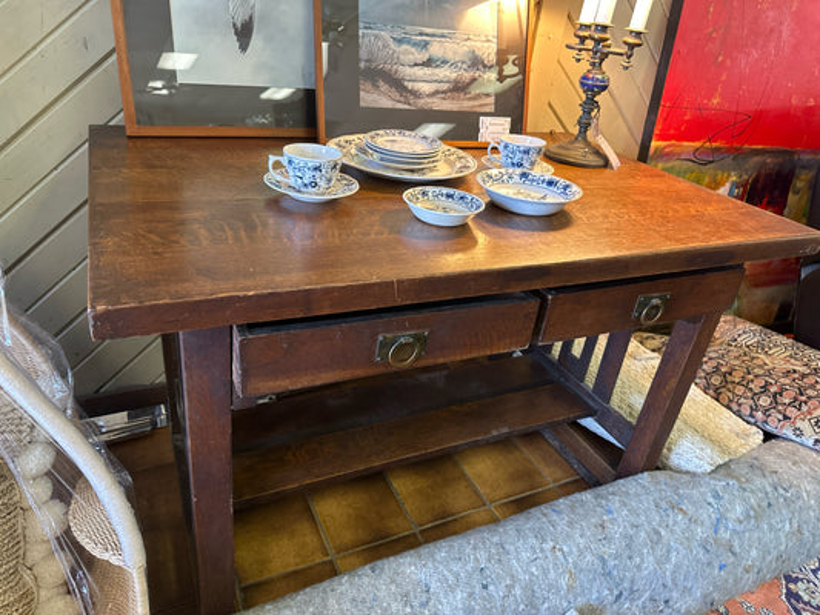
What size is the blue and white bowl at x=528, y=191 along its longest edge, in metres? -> 0.19
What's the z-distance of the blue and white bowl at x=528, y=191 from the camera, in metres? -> 1.44
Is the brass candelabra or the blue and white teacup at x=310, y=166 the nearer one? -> blue and white teacup
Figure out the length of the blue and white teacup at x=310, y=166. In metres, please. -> 0.12
